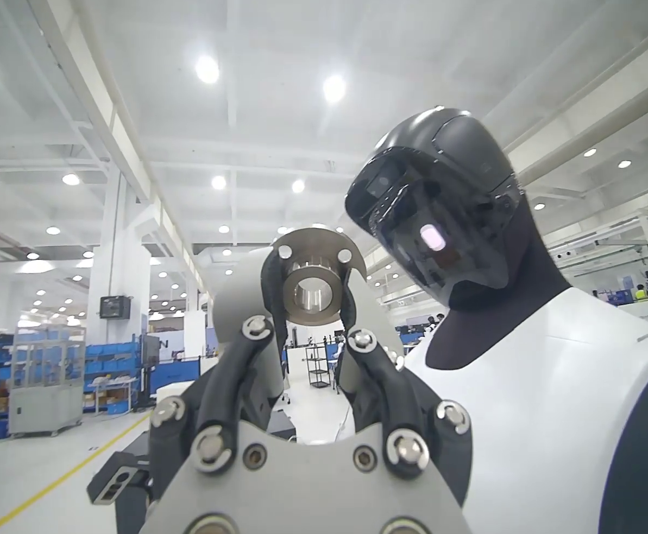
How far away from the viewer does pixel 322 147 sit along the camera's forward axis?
18.268 ft

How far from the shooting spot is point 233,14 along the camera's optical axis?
3.342 metres

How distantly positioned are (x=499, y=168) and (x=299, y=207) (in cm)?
721.1

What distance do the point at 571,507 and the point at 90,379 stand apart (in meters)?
7.515

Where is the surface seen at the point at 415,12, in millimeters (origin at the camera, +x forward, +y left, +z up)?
(3528, -1267, 3523)

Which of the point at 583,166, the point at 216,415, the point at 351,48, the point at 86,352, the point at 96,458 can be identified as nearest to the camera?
the point at 216,415

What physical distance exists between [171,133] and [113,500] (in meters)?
6.031

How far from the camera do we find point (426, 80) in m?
4.476

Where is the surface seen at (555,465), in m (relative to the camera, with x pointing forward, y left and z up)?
(0.164, -0.159, -0.136)

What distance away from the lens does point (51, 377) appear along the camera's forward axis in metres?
4.252

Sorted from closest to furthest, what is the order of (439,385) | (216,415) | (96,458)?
(216,415)
(439,385)
(96,458)

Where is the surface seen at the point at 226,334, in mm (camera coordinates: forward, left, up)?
(90, 35, -24)

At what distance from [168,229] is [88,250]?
206.0 cm

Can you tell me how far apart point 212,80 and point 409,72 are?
3.243m

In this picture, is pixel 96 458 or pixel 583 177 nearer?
pixel 96 458

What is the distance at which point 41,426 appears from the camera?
3.778 meters

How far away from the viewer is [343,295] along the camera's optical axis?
117mm

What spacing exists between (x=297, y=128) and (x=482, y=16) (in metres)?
3.310

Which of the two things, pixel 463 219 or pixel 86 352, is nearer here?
pixel 463 219

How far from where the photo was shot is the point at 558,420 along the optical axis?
0.179 m

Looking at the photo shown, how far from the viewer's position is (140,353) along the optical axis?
221.32 inches

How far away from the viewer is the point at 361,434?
64 millimetres

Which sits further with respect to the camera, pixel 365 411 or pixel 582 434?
pixel 582 434
